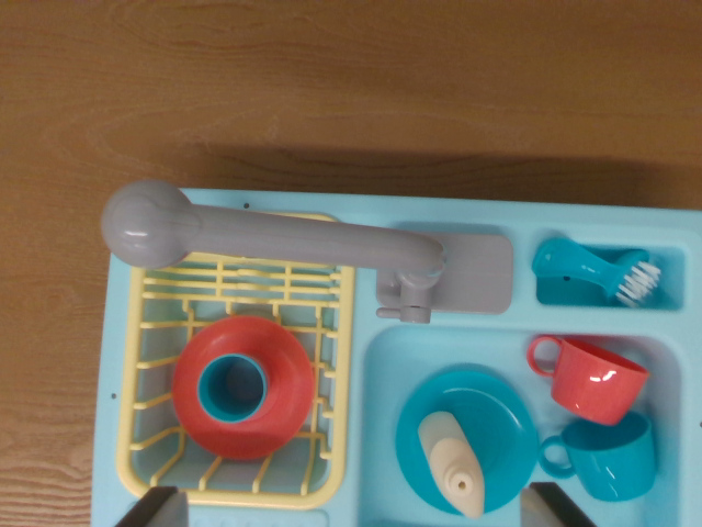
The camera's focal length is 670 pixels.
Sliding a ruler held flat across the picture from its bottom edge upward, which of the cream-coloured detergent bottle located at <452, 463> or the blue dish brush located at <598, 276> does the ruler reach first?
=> the cream-coloured detergent bottle
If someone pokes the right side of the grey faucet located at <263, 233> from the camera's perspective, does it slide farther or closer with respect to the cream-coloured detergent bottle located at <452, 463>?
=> farther
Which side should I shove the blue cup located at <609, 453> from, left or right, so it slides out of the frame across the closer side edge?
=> left
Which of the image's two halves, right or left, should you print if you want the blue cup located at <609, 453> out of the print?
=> left
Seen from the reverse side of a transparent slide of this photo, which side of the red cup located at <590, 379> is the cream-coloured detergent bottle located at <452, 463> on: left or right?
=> right
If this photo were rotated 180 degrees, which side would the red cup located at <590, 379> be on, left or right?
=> left
